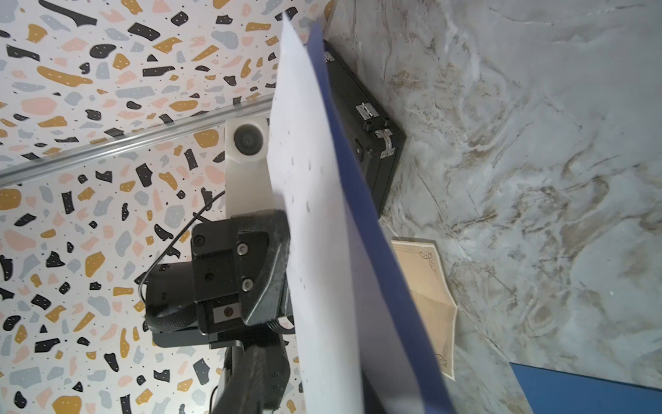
How far from the camera would you say the point at 532,384 is? A rough figure will do. Reply in plain English. Estimated at 341 mm.
Say which is nearer to the lens: the point at 84,141 or the point at 410,225. Reply in plain English. It's the point at 410,225.
What's the depth of the point at 433,265 in this frame? A rough figure will do. Reply in plain English. It's about 444 mm away.
What is the distance between the camera and the point at 249,144? A rough figure will do. Reply in plain English. 193 mm or so.
distance camera the point at 171,141
A rough figure will do. Reply in plain English. I'd say 716 mm.
